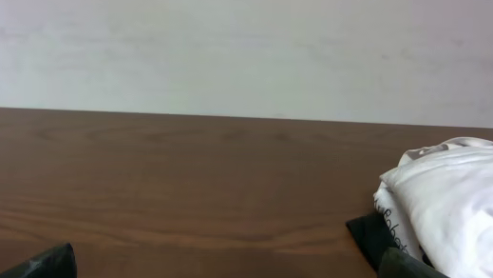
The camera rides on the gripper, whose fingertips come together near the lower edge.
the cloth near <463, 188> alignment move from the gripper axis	Right by 18.1 cm / down by 4.8 cm.
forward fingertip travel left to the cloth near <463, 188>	13.4 cm.
